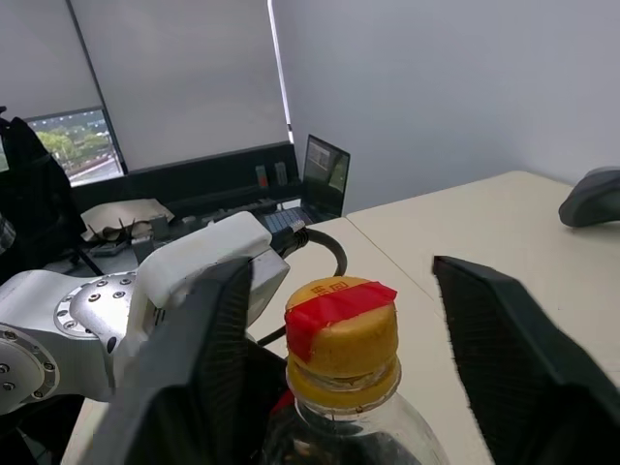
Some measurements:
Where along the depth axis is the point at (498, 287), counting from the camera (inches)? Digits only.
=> 3.0
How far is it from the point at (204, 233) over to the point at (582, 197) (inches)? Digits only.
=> 20.1
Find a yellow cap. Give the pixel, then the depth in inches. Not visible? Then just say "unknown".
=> (339, 334), 3.0 inches
